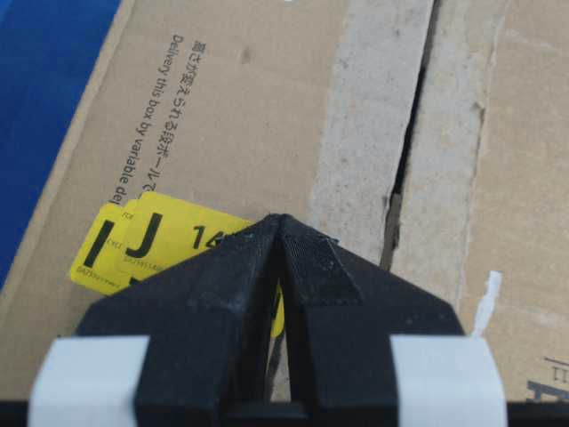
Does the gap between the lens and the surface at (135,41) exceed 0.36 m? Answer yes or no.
No
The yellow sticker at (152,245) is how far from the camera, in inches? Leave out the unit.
6.2
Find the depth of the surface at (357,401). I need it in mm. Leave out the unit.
63
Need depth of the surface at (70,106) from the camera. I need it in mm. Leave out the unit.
167
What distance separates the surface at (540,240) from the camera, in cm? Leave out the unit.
17.3
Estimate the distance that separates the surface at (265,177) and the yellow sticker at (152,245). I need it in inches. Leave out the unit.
1.5
